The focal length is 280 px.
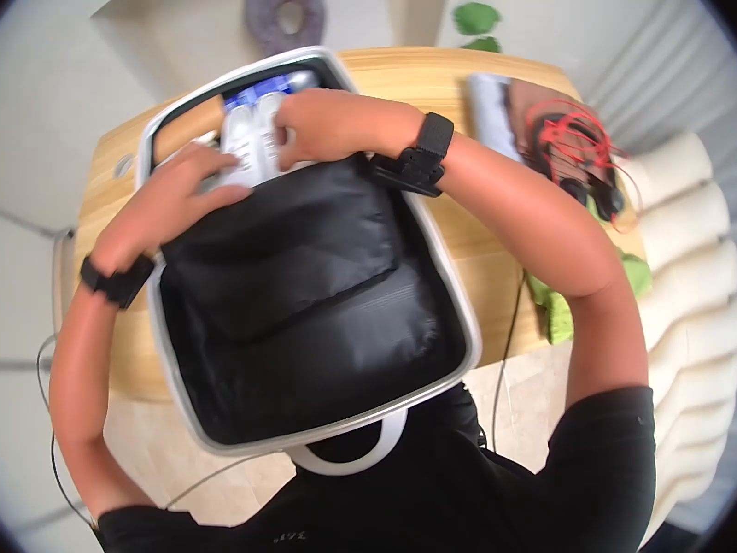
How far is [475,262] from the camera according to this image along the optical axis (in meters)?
0.353

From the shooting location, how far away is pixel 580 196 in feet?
0.939

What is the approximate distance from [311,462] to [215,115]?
46.9 cm

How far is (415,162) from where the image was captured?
19.5cm

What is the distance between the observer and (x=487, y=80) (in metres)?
0.368

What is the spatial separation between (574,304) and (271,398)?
359mm

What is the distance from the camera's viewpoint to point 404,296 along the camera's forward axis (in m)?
0.335

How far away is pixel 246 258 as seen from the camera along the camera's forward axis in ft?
0.986

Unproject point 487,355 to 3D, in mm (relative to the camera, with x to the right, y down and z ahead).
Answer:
(155, 103, 335)

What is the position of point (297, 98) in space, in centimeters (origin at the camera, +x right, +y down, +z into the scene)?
(-6.2, -15.7, 20.9)

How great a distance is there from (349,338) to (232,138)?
0.312m

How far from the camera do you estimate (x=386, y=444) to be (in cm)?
27.4

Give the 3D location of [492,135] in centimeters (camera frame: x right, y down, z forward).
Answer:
(19.1, -21.1, 36.2)

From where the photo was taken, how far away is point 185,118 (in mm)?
307

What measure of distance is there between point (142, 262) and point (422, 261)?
1.046 feet

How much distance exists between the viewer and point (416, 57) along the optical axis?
0.425m
